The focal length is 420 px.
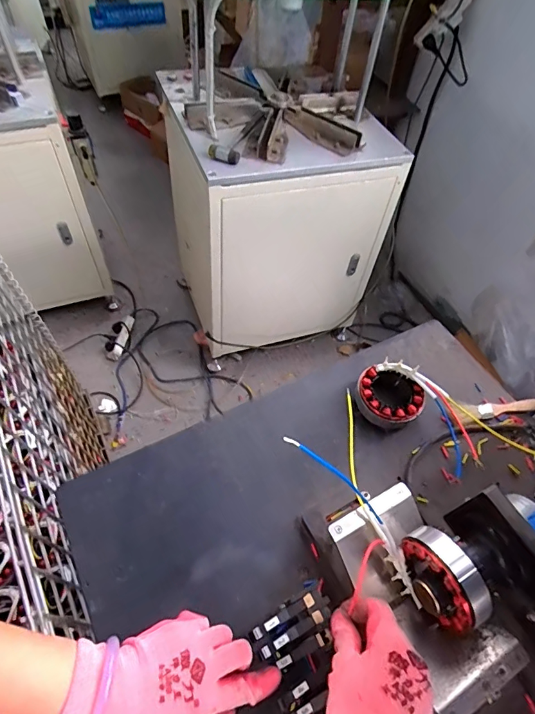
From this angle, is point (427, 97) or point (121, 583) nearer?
point (121, 583)

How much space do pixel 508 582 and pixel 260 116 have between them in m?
1.092

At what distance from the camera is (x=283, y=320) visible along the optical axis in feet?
4.713

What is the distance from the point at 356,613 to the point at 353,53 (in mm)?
1351

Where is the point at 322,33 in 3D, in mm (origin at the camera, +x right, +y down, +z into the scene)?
(174, -1022, 1341)

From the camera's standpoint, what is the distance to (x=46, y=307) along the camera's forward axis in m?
1.584

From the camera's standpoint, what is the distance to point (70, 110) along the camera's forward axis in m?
1.596

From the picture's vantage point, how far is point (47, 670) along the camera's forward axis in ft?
1.075

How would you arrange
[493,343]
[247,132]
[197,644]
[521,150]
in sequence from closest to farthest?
[197,644] → [247,132] → [493,343] → [521,150]

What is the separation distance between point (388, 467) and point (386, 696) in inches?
10.76

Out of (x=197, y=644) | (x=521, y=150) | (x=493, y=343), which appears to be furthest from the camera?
(x=521, y=150)

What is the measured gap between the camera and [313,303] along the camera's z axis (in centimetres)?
141.2

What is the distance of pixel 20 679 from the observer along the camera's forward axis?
1.046 feet

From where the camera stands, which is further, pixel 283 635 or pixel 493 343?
pixel 493 343

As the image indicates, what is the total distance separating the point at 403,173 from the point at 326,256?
11.90 inches

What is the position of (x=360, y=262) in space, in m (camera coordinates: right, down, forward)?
(0.290, -0.294, 1.325)

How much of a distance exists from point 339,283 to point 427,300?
52.9cm

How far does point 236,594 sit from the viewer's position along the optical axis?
0.451m

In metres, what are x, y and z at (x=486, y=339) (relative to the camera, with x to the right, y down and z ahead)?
(0.668, -0.052, 1.293)

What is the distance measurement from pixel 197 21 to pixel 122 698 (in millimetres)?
1163

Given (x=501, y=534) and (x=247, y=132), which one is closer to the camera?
(x=501, y=534)

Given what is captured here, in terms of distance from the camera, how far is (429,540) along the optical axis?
39.6cm

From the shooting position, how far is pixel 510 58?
5.104 feet
